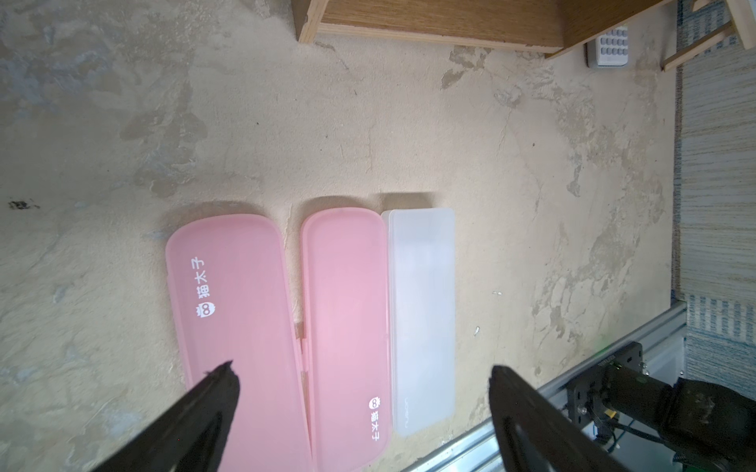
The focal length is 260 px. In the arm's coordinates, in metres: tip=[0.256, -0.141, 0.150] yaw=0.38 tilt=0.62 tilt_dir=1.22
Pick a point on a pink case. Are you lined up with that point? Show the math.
Pink case: at (345, 259)
Where the gripper would land if lowered straight down: (296, 291)
Gap right in the picture ≈ 0.037 m
Gap up in the picture ≈ 0.025 m
Picture right, in the arm's axes = (cos(yaw), sin(yaw)) = (cos(0.38), sin(0.38)) = (0.929, 0.371)
Picture up, in the arm's axes = (-sin(yaw), cos(yaw)) = (-0.371, 0.929)
Move = gap right × picture right + gap up × picture up = 0.037 × (0.929, 0.371) + 0.025 × (-0.371, 0.929) = (0.025, 0.037) m
New position = tip + move = (0.256, -0.141) + (0.025, 0.037) = (0.281, -0.104) m
Length of the move = √(0.025² + 0.037²) = 0.045 m
Lined up (within 0.02 m)? 0.045 ≥ 0.02, so no
